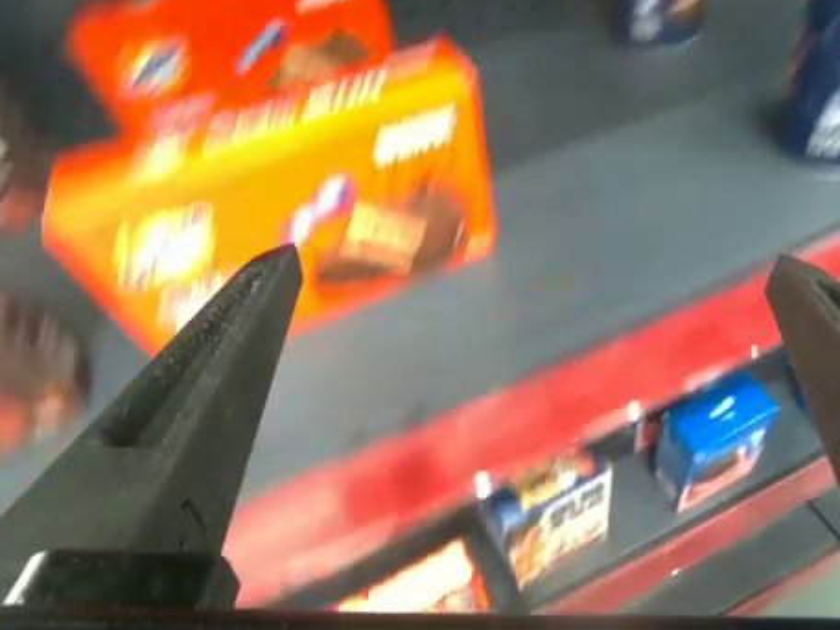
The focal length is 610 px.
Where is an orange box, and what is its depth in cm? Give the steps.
Location: (188, 48)
Edge pixels: (86, 75), (383, 4)
Span in pixels = sqrt((383 - 86)^2 + (75 - 4)^2) = 305 px
Physical span: about 18.2 cm
Distance from the camera = focal length * physical span / span in pixels = 610 * 18.2 / 305 = 36.4 cm
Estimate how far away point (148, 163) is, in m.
0.232
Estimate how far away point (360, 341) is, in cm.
29.7
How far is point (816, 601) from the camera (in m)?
0.991
